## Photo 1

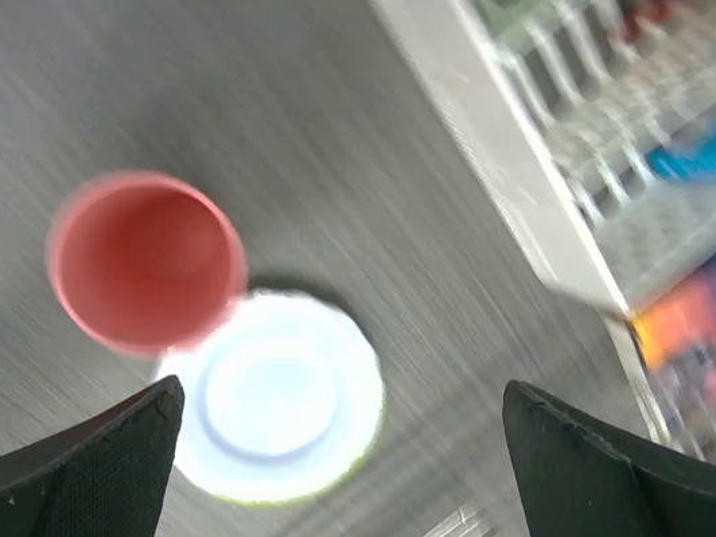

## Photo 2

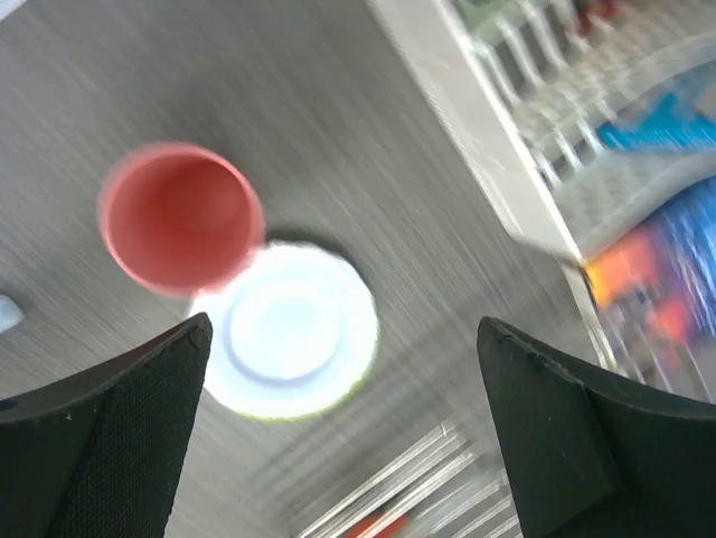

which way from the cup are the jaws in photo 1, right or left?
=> Right.
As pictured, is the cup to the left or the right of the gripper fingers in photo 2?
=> Left.
